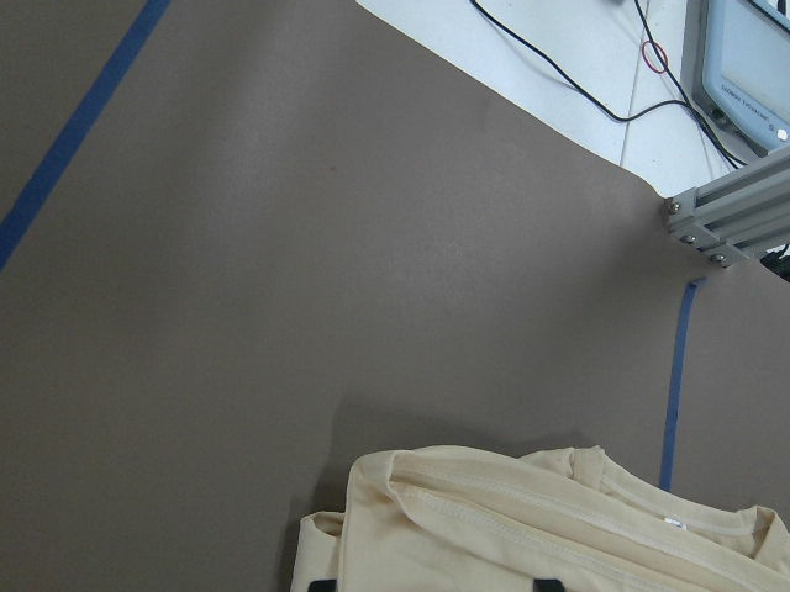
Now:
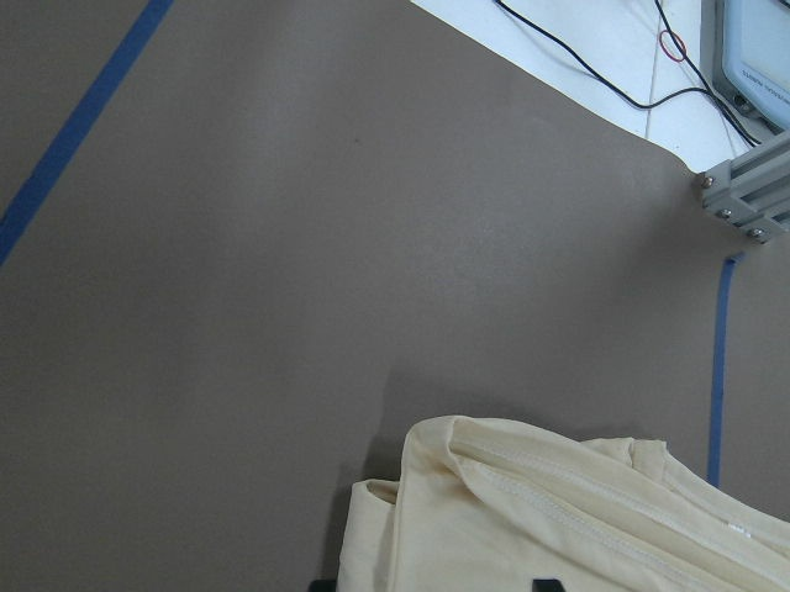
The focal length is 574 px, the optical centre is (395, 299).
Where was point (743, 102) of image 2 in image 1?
[721, 116]
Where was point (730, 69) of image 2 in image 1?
[709, 83]
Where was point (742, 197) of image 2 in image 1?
[705, 225]
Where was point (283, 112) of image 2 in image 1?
[260, 141]
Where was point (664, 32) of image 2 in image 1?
[647, 43]
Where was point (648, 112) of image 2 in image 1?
[627, 125]
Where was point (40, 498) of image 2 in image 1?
[19, 522]
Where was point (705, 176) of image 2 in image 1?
[672, 202]
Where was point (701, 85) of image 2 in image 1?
[680, 98]
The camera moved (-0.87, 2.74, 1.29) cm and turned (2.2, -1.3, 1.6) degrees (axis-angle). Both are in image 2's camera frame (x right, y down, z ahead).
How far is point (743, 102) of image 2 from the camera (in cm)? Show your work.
Same point in image 1: (721, 116)
Lens distortion: small
Corrected for the turn = (721, 116) rotated by (-2.2, 1.3, -1.6) degrees = (729, 129)
Parallax in y = 129 - 102 = 27 px
Pixels from centre = 129 - 299 = -170 px
Depth = (focal length · move down - pixels from centre · move ahead) / parallax = (574 · 2.74 - (-170) · 1.29) / 27 = (1572.76 - (-219.3)) / 27 = 1792.06 / 27 = 66.4 cm
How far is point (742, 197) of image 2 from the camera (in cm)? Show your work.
Same point in image 1: (705, 225)
Lens distortion: small
Corrected for the turn = (705, 225) rotated by (-2.2, 1.3, -1.6) degrees = (719, 238)
Parallax in y = 238 - 197 = 41 px
Pixels from centre = 238 - 299 = -61 px
Depth = (focal length · move down - pixels from centre · move ahead) / parallax = (574 · 2.74 - (-61) · 1.29) / 41 = (1572.76 - (-78.69)) / 41 = 1651.45 / 41 = 40.3 cm
